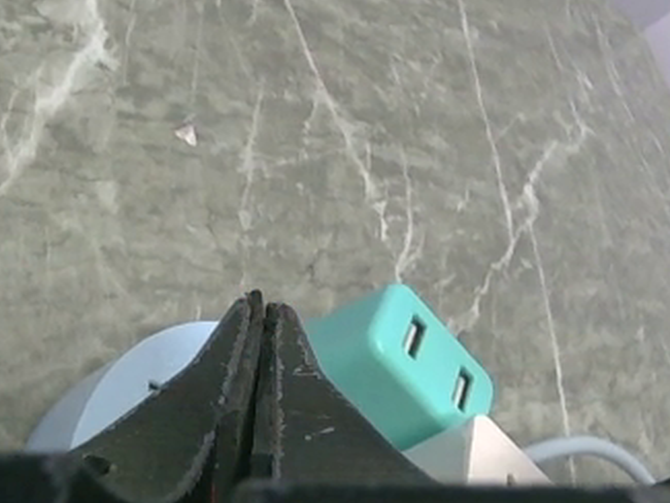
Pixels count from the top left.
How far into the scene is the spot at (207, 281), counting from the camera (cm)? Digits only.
25.4

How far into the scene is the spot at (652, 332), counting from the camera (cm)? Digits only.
48.0

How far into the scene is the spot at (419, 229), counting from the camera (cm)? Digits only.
35.4

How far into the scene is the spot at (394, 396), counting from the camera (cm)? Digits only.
18.1

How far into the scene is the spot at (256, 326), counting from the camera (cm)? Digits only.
12.8

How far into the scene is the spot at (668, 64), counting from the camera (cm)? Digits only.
81.3

